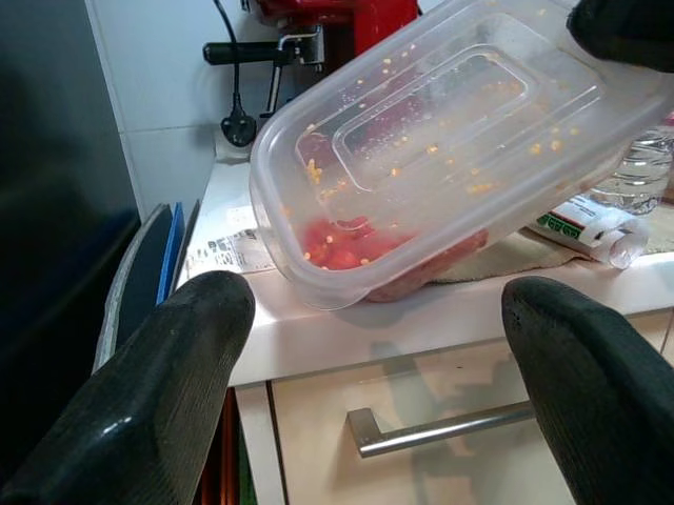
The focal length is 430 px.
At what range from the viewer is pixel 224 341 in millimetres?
85

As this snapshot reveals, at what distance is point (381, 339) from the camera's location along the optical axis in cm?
23.3

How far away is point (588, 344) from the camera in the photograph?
6.9cm

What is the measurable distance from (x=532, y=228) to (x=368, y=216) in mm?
137

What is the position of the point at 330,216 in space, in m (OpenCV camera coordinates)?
(-0.007, -0.019, 0.227)

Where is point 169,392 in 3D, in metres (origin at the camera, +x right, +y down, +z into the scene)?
(-0.025, 0.020, 0.061)

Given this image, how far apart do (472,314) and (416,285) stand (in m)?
0.043

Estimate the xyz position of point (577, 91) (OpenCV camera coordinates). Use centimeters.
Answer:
(10.5, -7.2, 18.9)

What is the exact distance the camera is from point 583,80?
18.8 cm

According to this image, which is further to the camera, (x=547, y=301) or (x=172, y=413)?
(x=547, y=301)

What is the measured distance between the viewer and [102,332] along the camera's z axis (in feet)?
1.214

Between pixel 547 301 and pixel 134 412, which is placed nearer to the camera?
pixel 134 412

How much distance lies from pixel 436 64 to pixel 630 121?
4.26 inches

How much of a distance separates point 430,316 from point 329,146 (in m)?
0.111

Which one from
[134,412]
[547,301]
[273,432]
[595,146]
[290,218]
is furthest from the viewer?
[273,432]

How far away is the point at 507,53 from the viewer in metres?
0.222

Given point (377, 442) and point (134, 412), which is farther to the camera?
point (377, 442)

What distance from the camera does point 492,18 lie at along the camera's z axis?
0.754 feet

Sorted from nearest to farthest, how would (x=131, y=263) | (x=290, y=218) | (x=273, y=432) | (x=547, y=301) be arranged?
(x=547, y=301) < (x=290, y=218) < (x=273, y=432) < (x=131, y=263)

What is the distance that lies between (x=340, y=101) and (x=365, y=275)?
0.392ft

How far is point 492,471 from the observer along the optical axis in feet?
1.076

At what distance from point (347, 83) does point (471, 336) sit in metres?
0.163

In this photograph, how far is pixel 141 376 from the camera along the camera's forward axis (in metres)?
0.060
